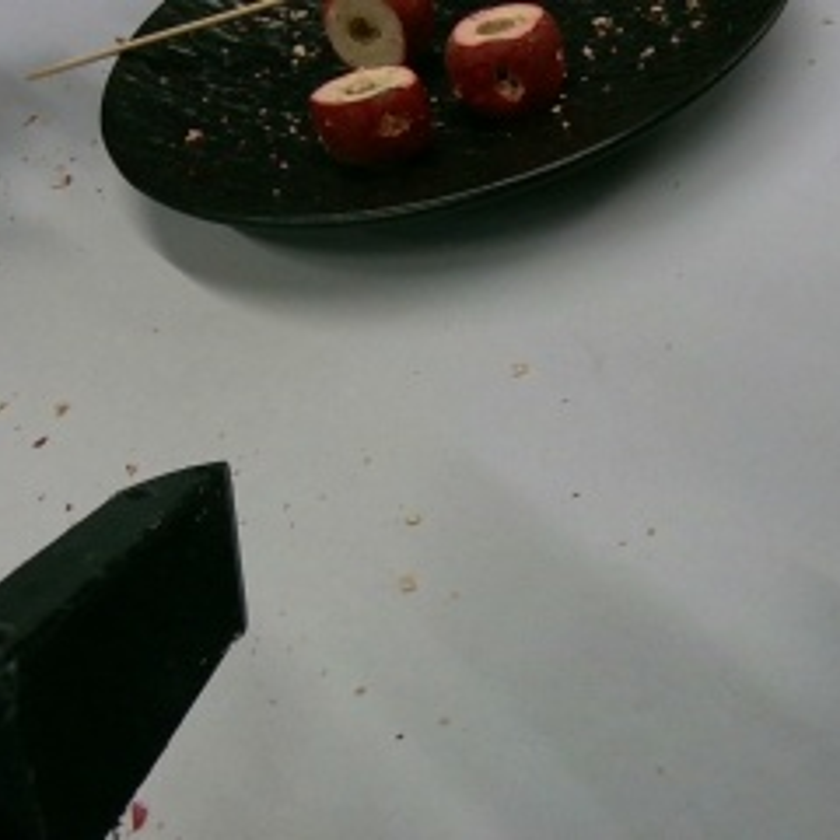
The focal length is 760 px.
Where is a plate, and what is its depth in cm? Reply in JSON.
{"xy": [204, 120], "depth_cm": 22.0}
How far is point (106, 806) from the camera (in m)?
0.065
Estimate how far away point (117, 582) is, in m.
0.066
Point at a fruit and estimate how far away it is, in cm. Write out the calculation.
Position in the image: (502, 50)
Opposite edges: (448, 75), (560, 47)
Apparent size = sqrt((560 - 448)**2 + (75 - 47)**2) = 115 px
Real size ~ 2.9 cm
Distance from the camera = focal length * real size / apparent size = 760 * 2.9 / 115 = 19.2 cm
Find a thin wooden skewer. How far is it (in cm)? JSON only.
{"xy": [138, 43], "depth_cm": 24.0}
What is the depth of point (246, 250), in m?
0.205
